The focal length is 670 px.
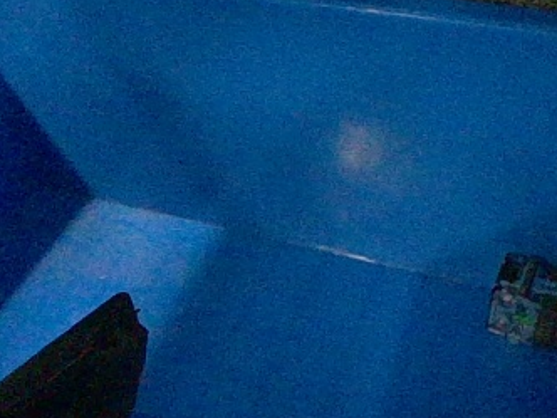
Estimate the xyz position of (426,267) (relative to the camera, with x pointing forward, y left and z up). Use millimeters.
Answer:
(369, -82, -32)

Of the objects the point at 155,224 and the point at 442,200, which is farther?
the point at 155,224

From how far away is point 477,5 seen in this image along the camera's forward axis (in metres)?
0.258

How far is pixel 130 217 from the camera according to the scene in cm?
44.0

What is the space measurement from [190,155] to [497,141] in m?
0.175

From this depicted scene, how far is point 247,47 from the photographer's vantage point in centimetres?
31.0

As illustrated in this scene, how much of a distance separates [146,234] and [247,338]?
4.08 inches

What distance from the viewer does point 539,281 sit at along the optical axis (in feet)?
1.040

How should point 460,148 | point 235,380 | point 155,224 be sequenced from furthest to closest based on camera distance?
point 155,224, point 235,380, point 460,148

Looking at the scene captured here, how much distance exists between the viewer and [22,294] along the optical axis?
0.415 m

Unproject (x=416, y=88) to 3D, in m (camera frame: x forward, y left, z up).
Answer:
(0.286, -0.060, 0.053)

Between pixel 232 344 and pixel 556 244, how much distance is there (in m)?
0.175

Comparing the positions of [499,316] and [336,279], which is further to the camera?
[336,279]

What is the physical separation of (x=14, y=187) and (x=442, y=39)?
12.05 inches

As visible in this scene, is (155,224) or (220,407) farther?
(155,224)

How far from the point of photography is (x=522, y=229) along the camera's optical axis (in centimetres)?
31.9

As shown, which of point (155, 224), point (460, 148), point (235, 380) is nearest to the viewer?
point (460, 148)

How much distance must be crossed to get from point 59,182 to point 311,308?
0.195 meters

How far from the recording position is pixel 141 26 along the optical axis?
1.079 ft

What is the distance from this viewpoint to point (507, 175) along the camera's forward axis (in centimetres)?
29.9

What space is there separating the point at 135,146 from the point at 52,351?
1.042ft

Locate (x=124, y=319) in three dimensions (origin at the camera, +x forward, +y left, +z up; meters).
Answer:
(0.101, 0.022, -0.016)

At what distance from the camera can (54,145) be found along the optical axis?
0.432 m
